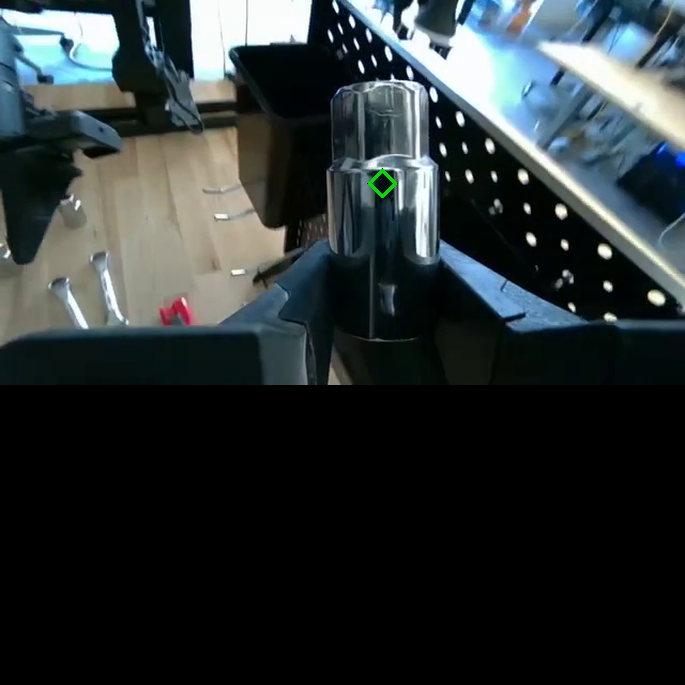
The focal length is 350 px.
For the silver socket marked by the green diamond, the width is 1 in.
